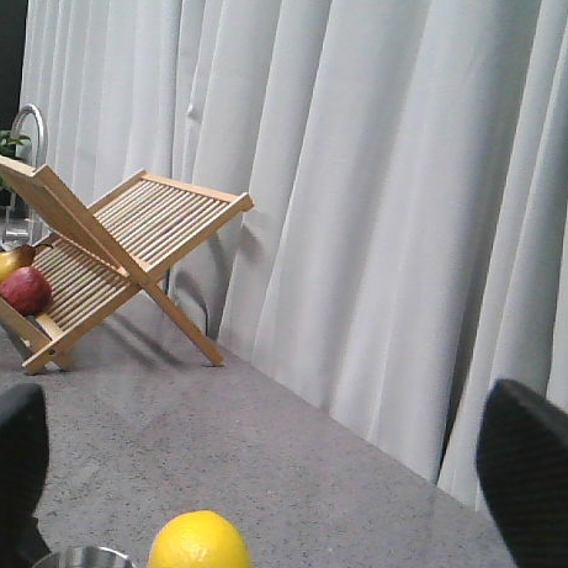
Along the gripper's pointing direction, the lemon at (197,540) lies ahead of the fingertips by 7.6 inches.
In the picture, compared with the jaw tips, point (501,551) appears lower.
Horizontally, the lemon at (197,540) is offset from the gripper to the left.
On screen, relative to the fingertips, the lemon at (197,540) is lower.
